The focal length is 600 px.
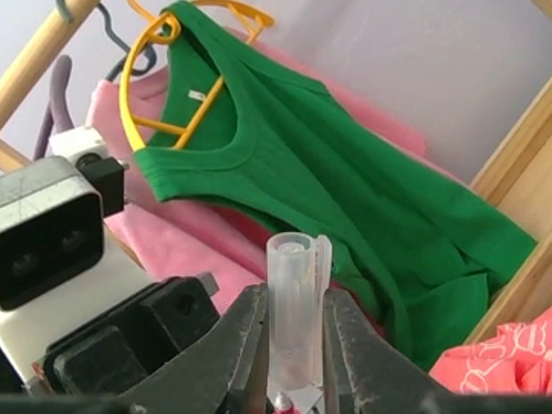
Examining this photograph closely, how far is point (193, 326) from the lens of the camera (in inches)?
8.45

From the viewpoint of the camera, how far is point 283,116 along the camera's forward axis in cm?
66.5

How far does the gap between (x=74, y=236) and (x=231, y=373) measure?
13.8 cm

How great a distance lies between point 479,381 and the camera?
49.6cm

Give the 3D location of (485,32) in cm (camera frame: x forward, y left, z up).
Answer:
(85.4, -30.1, 25.0)

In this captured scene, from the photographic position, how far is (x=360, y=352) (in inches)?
3.83

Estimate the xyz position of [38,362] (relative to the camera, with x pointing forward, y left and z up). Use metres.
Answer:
(0.206, 0.081, -0.053)

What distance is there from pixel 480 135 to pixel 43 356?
783 mm

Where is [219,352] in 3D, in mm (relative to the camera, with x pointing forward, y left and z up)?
(99, 9, -24)

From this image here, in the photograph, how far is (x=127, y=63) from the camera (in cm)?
55.3

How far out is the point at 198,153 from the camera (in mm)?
524

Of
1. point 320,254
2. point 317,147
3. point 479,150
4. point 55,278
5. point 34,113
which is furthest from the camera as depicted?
point 479,150

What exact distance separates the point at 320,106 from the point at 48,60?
28.6cm

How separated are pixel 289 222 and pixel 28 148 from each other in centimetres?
40.8

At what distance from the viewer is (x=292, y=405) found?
0.15 metres

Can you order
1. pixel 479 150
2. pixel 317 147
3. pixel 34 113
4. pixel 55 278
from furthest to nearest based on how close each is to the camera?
pixel 479 150 → pixel 34 113 → pixel 317 147 → pixel 55 278

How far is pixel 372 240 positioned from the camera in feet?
2.27

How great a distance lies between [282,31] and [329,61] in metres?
0.08

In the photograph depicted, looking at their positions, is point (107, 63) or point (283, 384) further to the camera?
point (107, 63)

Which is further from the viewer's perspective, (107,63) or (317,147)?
(107,63)

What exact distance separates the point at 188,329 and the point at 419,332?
500 mm

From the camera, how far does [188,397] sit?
79 millimetres

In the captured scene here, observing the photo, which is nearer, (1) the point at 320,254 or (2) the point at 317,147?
(1) the point at 320,254
